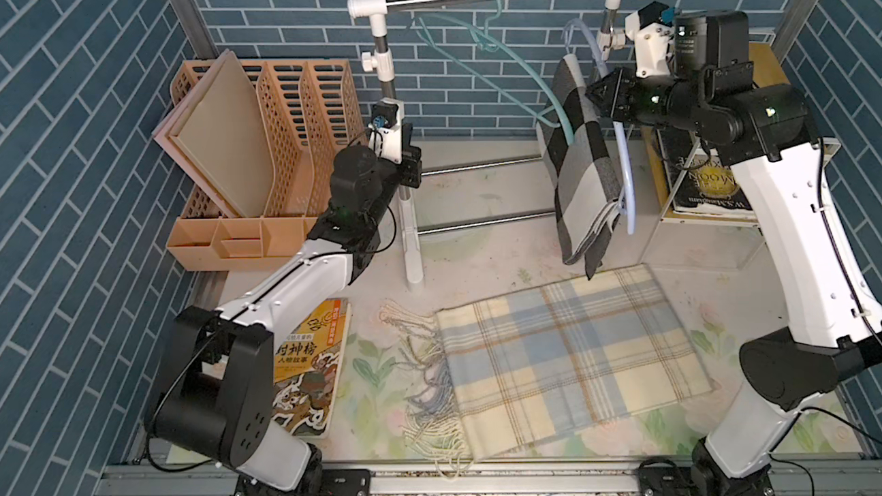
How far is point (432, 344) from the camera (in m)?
0.905
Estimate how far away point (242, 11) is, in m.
1.007
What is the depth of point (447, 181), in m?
1.151
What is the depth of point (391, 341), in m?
0.912
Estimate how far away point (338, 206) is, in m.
0.658
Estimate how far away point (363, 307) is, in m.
0.948
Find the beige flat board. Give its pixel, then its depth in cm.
(229, 144), 96.9 cm
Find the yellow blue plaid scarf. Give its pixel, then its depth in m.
(547, 361), 0.879 m
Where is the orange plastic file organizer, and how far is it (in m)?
(294, 131), 1.130 m
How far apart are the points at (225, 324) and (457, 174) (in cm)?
72.5
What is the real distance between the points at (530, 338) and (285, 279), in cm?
50.7
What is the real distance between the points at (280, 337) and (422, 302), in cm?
47.1
